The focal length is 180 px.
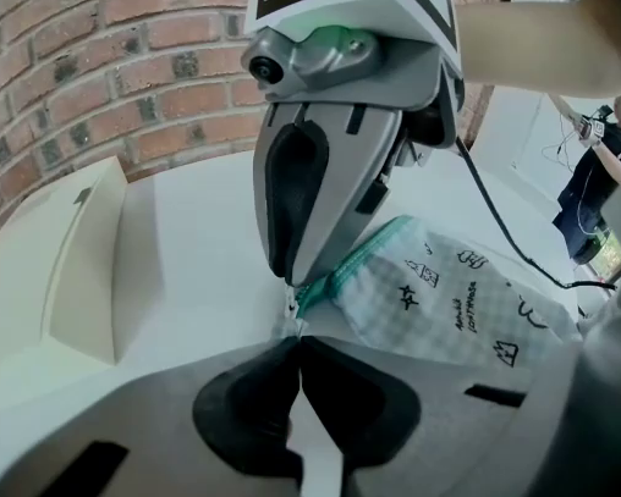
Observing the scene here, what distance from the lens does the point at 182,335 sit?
10.4 centimetres

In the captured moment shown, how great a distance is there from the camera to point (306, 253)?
0.374ft

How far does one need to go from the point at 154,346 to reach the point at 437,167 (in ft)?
1.903

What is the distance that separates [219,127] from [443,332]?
16.34 inches

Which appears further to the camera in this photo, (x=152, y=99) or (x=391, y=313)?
(x=152, y=99)

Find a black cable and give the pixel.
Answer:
[504, 230]

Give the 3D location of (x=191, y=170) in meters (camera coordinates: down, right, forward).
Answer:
(-0.138, -0.206, 0.271)

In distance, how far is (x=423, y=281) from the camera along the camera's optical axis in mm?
130

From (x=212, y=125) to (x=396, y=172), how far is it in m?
0.354

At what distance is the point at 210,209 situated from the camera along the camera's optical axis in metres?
0.199

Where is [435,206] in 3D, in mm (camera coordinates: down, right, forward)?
(-63, 192, 253)

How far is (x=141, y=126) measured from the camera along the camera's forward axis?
200 millimetres

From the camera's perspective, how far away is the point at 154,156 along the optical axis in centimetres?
24.5

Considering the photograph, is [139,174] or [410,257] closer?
[410,257]

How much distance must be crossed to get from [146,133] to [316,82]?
1.048ft

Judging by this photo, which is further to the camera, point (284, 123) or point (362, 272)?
point (362, 272)

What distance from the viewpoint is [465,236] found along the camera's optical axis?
212 millimetres

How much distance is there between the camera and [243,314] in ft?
0.400
